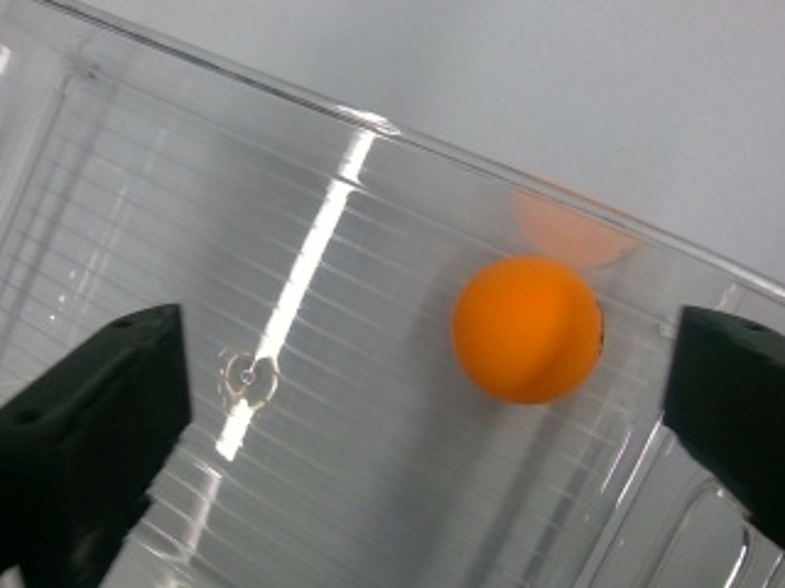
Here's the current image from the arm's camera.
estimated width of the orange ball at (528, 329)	3.8 cm.
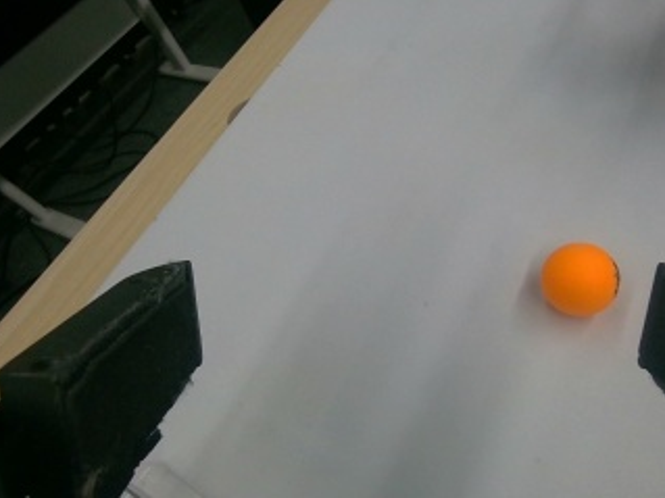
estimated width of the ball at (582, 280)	4.0 cm.
